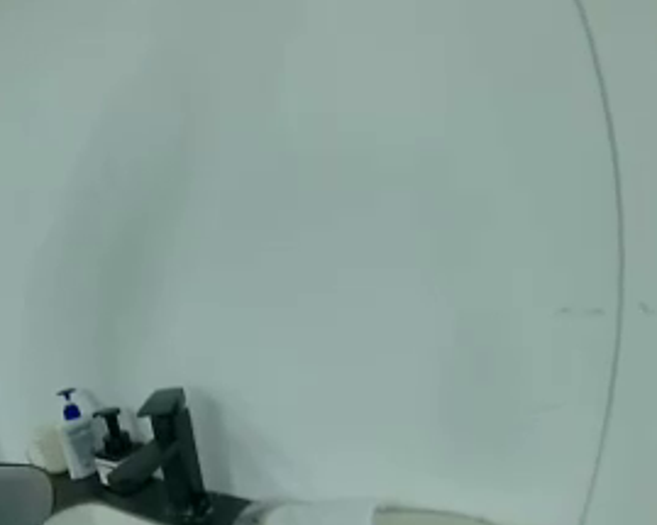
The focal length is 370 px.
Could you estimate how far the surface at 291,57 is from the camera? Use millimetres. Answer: Looks like 427 millimetres.
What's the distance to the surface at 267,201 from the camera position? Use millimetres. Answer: Close to 438 millimetres.
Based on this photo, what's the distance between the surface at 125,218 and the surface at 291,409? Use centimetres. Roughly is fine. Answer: 37 centimetres
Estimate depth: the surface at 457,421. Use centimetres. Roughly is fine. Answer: Roughly 36 centimetres.
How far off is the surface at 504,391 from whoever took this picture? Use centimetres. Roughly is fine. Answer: The surface at 504,391 sits about 35 centimetres away.
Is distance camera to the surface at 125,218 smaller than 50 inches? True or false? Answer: true
